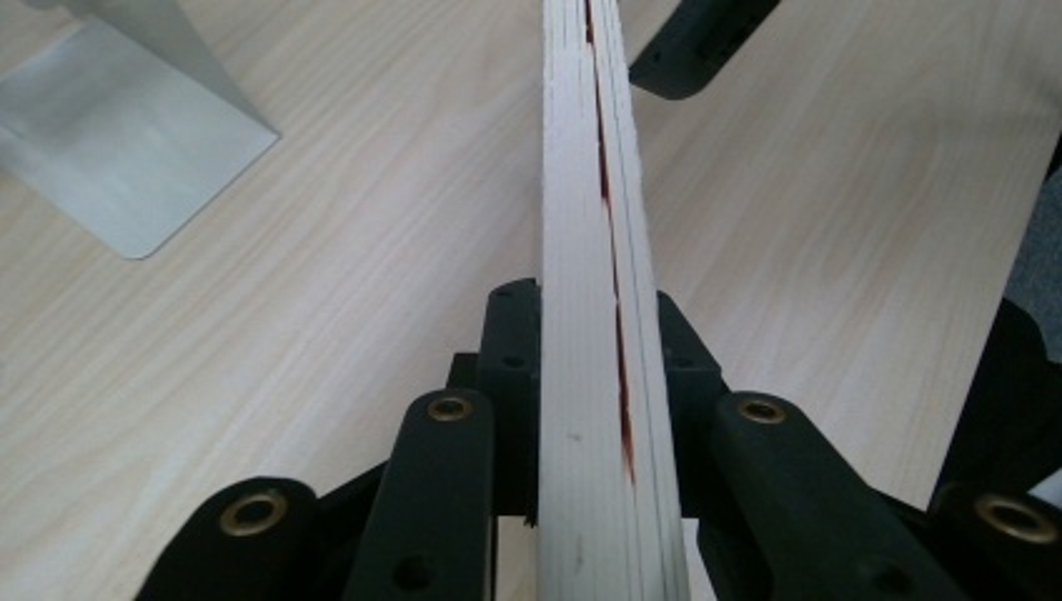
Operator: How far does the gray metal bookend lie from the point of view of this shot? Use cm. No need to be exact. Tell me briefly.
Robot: 26 centimeters, roughly.
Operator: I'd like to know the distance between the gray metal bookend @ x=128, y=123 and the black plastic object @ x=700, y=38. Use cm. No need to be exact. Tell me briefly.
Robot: approx 26 centimeters
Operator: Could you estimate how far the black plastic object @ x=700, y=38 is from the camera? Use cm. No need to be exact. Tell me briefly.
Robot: I'd estimate 14 centimeters.
